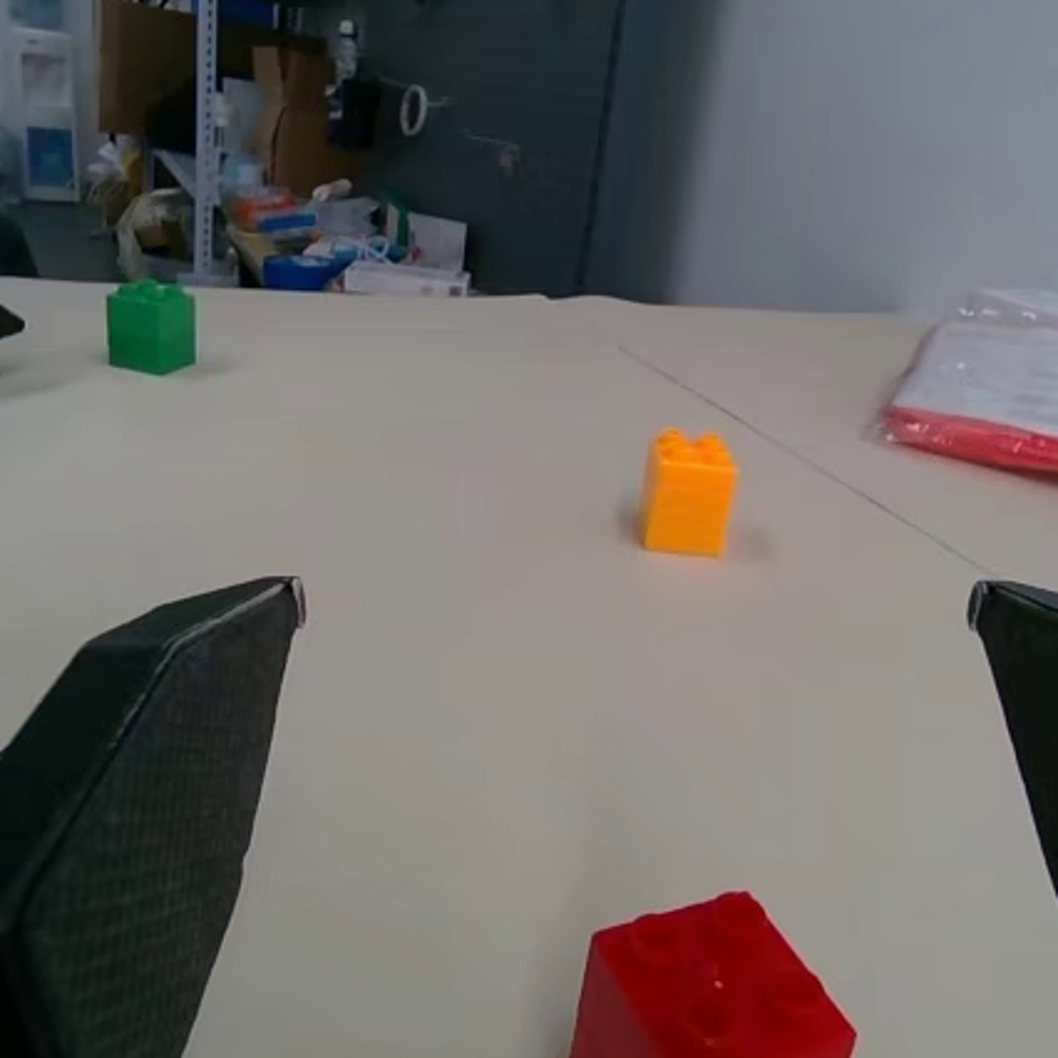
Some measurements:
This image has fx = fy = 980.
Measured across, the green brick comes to 0.041 metres.
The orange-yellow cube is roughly 0.034 metres across.
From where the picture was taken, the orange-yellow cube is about 0.371 metres away.
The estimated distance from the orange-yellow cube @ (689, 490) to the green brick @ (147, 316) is 0.290 metres.
